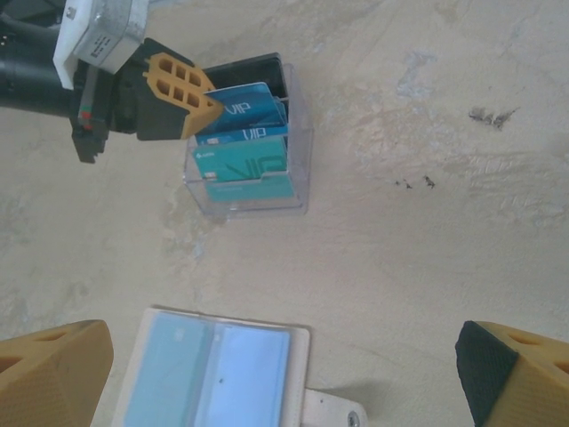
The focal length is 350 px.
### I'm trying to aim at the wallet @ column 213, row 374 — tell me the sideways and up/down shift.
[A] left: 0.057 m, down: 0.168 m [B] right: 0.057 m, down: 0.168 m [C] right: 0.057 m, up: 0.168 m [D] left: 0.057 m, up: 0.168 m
[A] left: 0.057 m, down: 0.168 m

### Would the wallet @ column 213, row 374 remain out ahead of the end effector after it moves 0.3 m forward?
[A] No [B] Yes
[A] No

